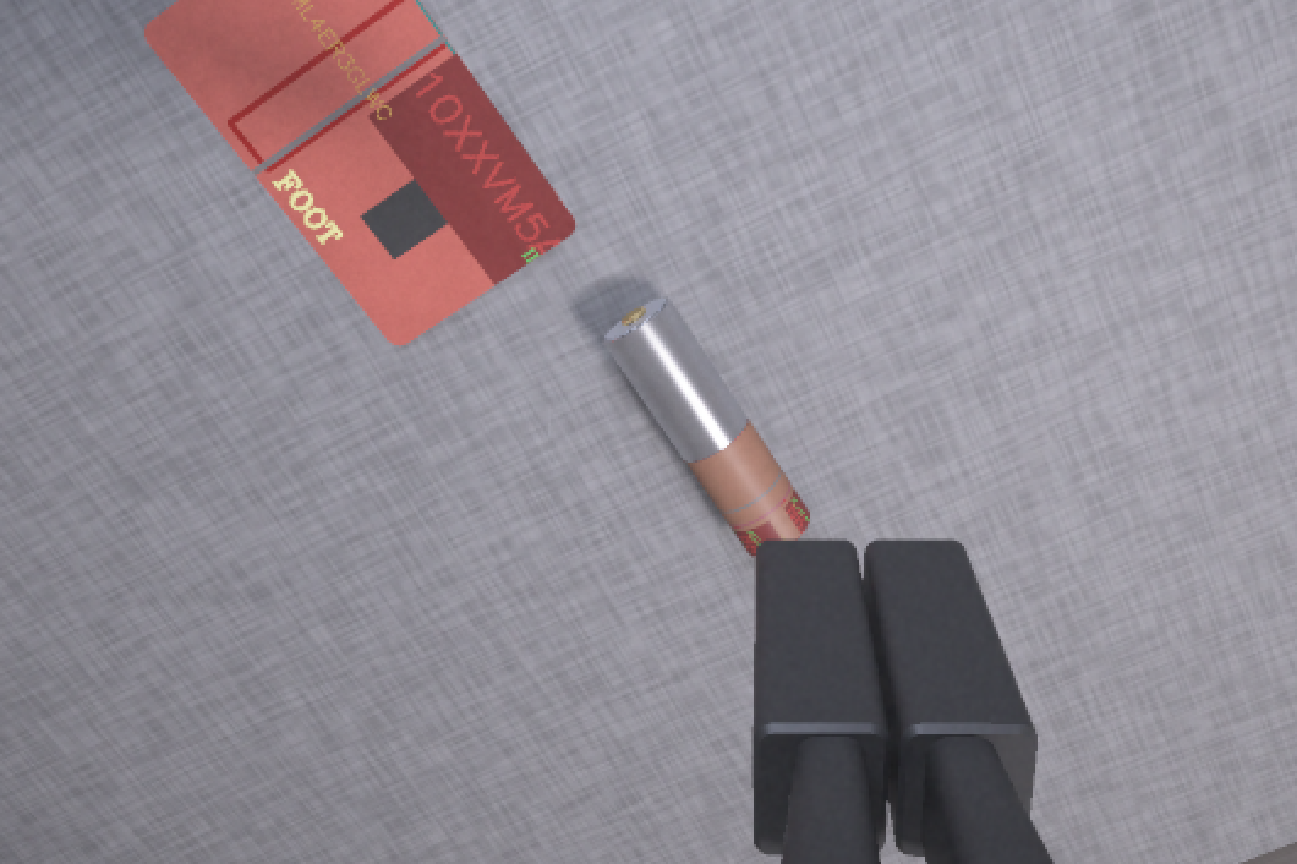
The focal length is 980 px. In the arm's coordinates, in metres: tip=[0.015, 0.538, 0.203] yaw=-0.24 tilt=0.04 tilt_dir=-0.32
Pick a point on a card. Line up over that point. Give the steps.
Card: at (360, 118)
Where the gripper would land: (784, 275)
Gap right in the image ~ -0.093 m
Gap up in the image ~ 0.037 m
Image right, in the arm's axes = (cos(yaw), sin(yaw)) = (cos(-0.24), sin(-0.24)) = (0.971, -0.238)
Image up, in the arm's axes = (-sin(yaw), cos(yaw)) = (0.238, 0.971)
Move = gap right * image right + gap up * image up = -0.093 * (0.971, -0.238) + 0.037 * (0.238, 0.971) = (-0.081, 0.058) m
Goal = tip + move = (0.015, 0.538) + (-0.081, 0.058) = (-0.066, 0.596) m
Distance to move = sqrt((-0.081)**2 + 0.058**2) = 0.100 m
Lined up already (within 0.02 m)? 0.100 >= 0.02, so no
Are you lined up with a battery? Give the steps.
Battery: at (706, 424)
Where the gripper would land: (784, 275)
Gap right in the image ~ -0.018 m
Gap up in the image ~ -0.030 m
Image right, in the arm's axes = (cos(yaw), sin(yaw)) = (cos(-0.24), sin(-0.24)) = (0.971, -0.238)
Image up, in the arm's axes = (-sin(yaw), cos(yaw)) = (0.238, 0.971)
Move = gap right * image right + gap up * image up = -0.018 * (0.971, -0.238) + (-0.030) * (0.238, 0.971) = (-0.025, -0.025) m
Goal = tip + move = (0.015, 0.538) + (-0.025, -0.025) = (-0.010, 0.513) m
Distance to move = sqrt((-0.025)**2 + (-0.025)**2) = 0.035 m
Lined up (within 0.02 m)? 0.035 >= 0.02, so no
